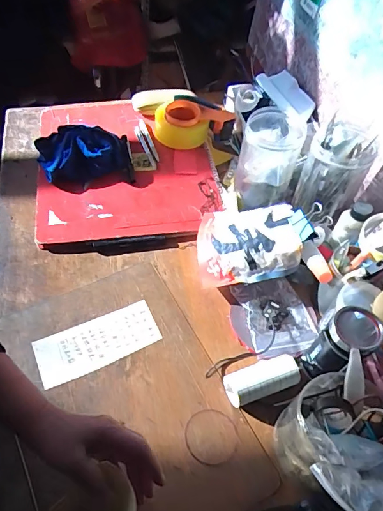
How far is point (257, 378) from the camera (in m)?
0.56
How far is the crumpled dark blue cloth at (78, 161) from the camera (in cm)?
84.0
